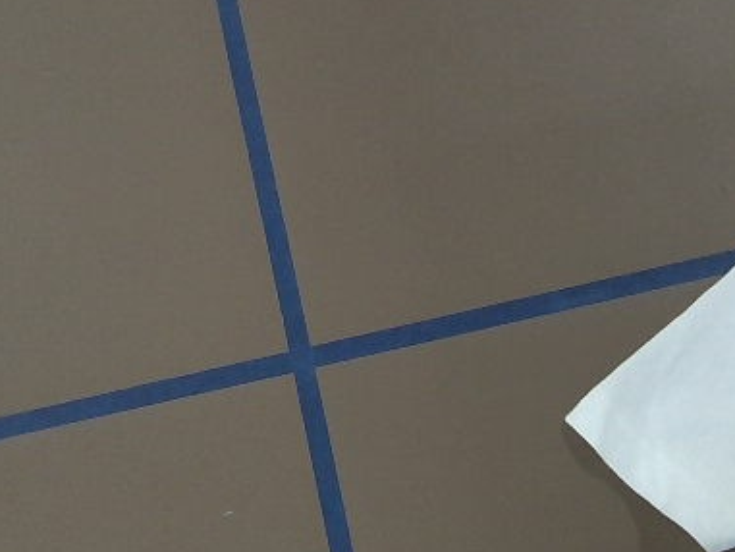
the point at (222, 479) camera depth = 0.398 m.
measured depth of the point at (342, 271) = 0.415 m.
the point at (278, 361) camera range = 0.408 m.
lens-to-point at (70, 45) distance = 0.450 m.
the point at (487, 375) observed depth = 0.399 m.
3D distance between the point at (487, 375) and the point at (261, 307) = 0.108 m.
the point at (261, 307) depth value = 0.414 m.
